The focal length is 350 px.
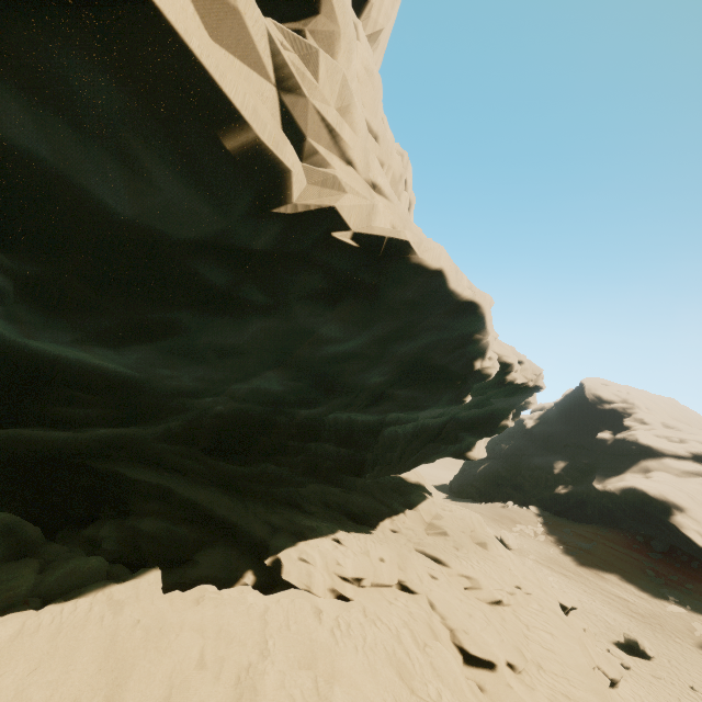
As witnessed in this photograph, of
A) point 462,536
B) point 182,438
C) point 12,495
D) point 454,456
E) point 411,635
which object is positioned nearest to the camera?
point 411,635

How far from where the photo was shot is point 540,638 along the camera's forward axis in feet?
33.8

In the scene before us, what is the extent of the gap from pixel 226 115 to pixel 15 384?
7.09 metres

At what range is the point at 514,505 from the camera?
43.2 m

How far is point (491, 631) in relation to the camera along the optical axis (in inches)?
376

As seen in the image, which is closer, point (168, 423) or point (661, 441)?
point (168, 423)

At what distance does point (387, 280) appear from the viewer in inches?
215

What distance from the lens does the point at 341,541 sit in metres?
12.0

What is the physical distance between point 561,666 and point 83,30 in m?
14.4

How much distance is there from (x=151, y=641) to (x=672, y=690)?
1031 inches

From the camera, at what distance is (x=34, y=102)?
2.96m

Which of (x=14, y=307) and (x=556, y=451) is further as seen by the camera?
(x=556, y=451)

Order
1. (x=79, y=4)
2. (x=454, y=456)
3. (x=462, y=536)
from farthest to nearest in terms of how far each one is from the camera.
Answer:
(x=454, y=456)
(x=462, y=536)
(x=79, y=4)

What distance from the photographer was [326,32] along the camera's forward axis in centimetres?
518

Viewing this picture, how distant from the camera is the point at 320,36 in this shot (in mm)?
5172

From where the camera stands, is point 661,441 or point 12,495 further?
point 661,441

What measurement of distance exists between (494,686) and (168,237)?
37.5 ft

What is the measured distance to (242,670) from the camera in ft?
15.9

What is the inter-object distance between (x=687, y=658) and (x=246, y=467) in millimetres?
28454

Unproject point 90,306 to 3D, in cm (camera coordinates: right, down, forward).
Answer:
(-349, -60, 471)

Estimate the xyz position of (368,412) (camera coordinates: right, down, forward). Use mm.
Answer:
(555, 2022, 11453)

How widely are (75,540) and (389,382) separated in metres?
10.6

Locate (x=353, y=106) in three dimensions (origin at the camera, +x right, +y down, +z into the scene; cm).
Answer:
(4, -375, 539)
